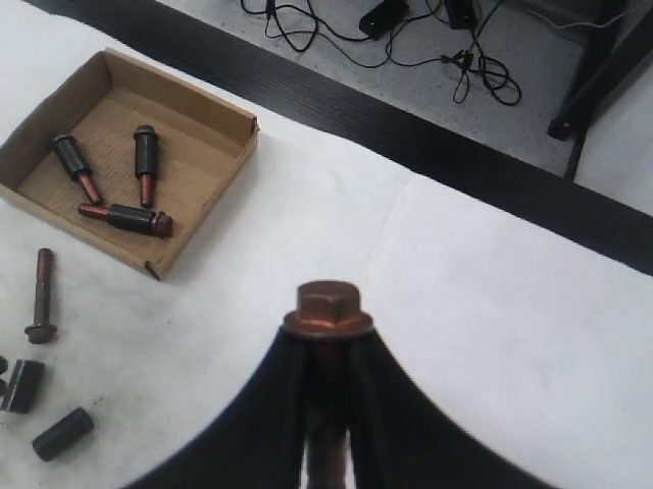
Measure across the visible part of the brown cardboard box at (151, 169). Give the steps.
True size ~ 16.5 cm
Endpoints: (35, 108), (216, 203)
Size in pixels = sqrt((216 - 35)**2 + (203 - 108)**2) = 204 px
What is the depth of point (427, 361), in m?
0.39
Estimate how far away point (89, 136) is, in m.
0.45
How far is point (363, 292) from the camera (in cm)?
40.5
